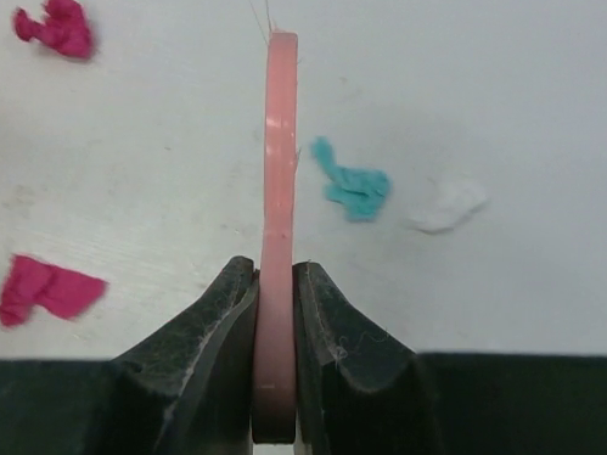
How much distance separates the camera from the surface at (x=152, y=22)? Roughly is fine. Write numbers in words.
Forty-nine centimetres

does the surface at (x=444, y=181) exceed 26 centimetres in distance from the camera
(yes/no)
Yes

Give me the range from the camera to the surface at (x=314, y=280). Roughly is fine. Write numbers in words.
Twelve centimetres

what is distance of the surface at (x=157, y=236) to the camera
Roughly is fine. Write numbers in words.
Forty-four centimetres

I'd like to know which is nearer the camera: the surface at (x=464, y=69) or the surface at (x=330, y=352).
The surface at (x=330, y=352)

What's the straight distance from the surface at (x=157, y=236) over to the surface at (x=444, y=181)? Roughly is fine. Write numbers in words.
Twenty-six centimetres

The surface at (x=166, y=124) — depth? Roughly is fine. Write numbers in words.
Forty-six centimetres

